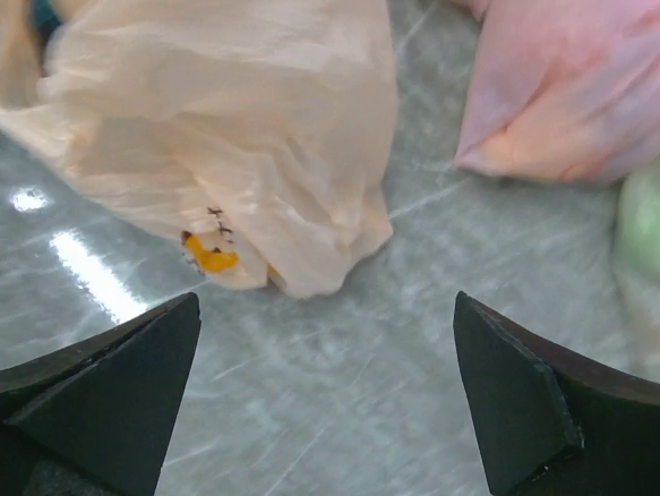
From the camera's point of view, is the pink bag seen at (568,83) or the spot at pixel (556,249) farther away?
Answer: spot at pixel (556,249)
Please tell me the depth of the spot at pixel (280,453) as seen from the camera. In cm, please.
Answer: 36.3
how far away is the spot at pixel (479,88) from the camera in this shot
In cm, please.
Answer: 34.9
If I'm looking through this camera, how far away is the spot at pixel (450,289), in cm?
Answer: 39.6
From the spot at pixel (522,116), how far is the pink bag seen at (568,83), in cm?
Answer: 4.2
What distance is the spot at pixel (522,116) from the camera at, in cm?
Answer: 34.7
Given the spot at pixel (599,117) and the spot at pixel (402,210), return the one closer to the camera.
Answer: spot at pixel (599,117)
